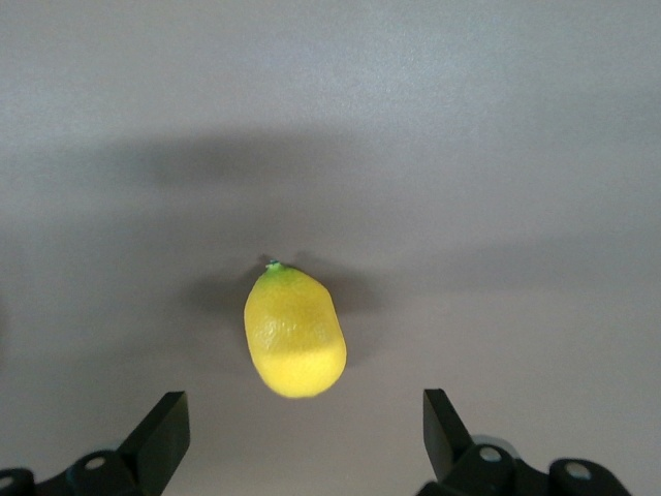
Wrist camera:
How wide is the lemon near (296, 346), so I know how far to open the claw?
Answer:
5.6 cm
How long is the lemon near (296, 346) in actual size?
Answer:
8.9 cm
